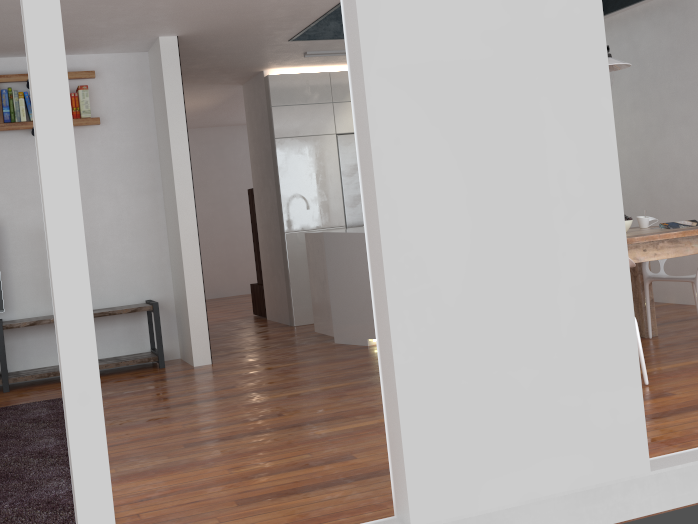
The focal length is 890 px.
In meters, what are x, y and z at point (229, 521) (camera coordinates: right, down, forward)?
(-0.42, 0.91, 3.13)

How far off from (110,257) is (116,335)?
623 millimetres

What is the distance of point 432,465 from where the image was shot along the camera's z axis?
2.46 meters

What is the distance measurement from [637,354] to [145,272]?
5.03 metres

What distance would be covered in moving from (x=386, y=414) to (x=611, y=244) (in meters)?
0.84

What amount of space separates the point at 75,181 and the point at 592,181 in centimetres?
148

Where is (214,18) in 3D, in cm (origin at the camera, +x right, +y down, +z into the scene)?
(-95, -173, 618)

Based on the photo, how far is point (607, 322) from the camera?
2.67 metres

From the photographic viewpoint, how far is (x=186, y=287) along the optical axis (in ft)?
21.8

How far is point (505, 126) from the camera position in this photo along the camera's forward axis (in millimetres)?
2535

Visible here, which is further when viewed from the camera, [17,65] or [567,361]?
[17,65]

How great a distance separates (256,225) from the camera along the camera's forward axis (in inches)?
377

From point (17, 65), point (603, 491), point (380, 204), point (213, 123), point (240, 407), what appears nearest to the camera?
point (380, 204)

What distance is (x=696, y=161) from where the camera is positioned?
713cm

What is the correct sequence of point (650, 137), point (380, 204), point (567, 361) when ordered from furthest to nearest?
point (650, 137), point (567, 361), point (380, 204)

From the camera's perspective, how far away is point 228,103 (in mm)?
10582

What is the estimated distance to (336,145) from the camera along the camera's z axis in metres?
8.70

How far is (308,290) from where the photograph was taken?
28.3 feet

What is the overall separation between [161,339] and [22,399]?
116 cm

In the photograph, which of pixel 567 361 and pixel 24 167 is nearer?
pixel 567 361

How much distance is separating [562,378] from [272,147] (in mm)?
6279

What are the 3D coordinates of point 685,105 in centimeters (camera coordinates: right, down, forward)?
(267, -125, 716)

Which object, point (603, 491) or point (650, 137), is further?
point (650, 137)
